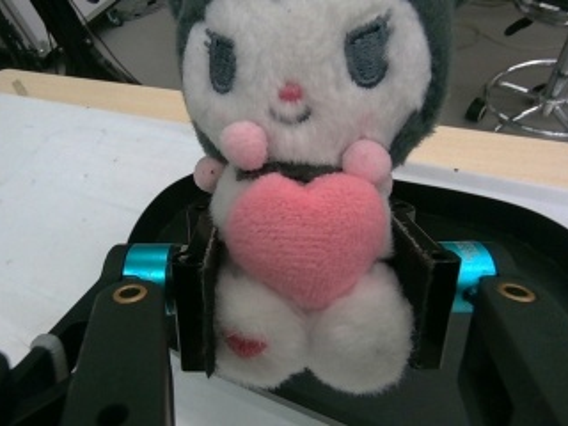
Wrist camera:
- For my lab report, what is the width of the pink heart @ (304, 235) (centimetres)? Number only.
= 2.9
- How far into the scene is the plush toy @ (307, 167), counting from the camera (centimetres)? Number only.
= 8.1
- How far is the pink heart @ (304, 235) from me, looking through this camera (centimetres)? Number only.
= 7.3
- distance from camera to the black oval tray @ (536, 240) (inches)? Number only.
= 9.4
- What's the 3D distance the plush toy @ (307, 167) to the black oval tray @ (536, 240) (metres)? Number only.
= 0.228
